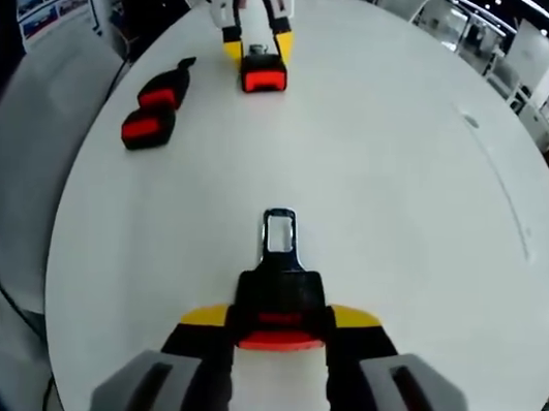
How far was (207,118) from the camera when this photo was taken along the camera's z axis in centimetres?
20.2

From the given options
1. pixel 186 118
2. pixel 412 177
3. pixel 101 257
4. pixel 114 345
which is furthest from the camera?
pixel 186 118

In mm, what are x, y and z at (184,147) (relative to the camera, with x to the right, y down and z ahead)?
(-82, -54, 184)

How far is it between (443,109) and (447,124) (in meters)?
0.042

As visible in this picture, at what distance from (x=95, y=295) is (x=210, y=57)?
13.73 inches

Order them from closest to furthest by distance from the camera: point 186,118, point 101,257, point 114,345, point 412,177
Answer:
point 114,345, point 101,257, point 412,177, point 186,118

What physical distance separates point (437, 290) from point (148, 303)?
215 millimetres

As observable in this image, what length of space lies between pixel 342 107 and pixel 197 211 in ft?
0.598

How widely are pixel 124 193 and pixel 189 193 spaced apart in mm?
67

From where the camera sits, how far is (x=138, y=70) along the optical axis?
0.280 meters

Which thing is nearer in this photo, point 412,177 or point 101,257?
point 101,257

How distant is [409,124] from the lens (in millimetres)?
212

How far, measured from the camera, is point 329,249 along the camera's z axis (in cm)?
14.3

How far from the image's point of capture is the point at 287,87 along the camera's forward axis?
23.0 centimetres

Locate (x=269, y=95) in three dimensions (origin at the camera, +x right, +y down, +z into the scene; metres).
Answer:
(-0.005, -0.122, 0.221)

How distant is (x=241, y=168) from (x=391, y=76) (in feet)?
0.965

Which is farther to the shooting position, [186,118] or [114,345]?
[186,118]

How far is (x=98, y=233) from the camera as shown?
14.2cm

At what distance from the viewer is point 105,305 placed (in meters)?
0.116

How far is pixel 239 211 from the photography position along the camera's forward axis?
0.155 m

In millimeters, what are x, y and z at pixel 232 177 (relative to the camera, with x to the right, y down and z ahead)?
(-33, -22, 168)

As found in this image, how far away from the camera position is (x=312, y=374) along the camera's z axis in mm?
104
